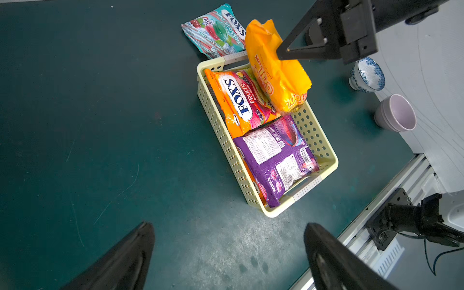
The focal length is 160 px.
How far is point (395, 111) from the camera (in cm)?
52.1
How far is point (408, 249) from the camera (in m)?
0.444
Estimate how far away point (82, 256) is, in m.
0.251
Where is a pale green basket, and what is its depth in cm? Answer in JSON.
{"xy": [307, 122], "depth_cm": 37.5}
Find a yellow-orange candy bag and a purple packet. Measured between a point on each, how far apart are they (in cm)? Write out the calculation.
Yellow-orange candy bag: pixel (284, 81), depth: about 24.8 cm
Purple packet: pixel (276, 153), depth: about 31.4 cm
Offset across the image: about 10.9 cm
Depth offset = 31.4 - 24.8 = 6.6 cm
Distance = sqrt(offset across the image^2 + depth offset^2) = sqrt(10.9^2 + 6.6^2) = 12.7 cm
